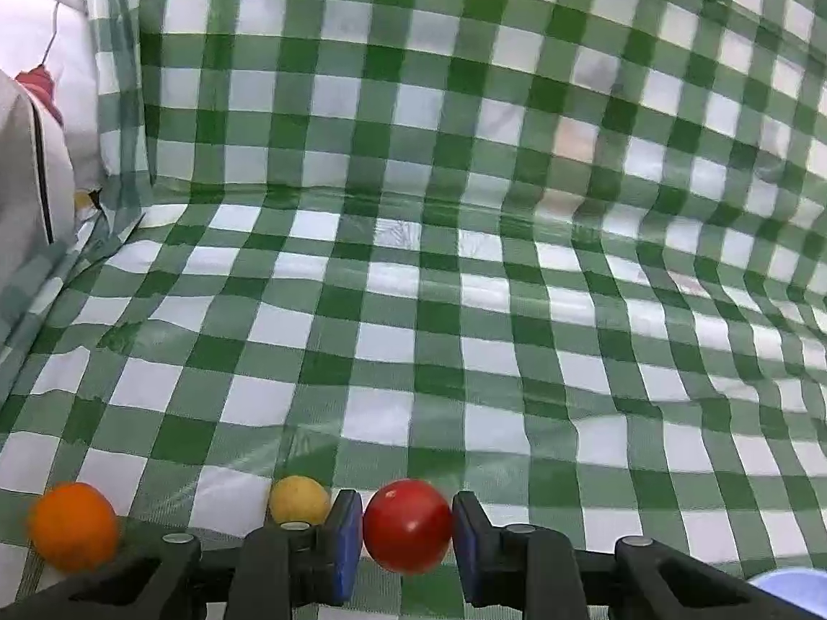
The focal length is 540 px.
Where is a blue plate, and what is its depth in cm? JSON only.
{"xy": [823, 593], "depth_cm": 20.5}
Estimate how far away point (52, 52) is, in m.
0.254
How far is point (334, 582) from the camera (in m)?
0.097
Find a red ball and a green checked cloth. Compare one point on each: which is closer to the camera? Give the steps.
Red ball: pixel (407, 522), depth ≈ 14.2 cm
Green checked cloth: pixel (595, 213), depth ≈ 40.1 cm
Depths: 14.2 < 40.1
Closer: red ball
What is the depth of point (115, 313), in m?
0.286
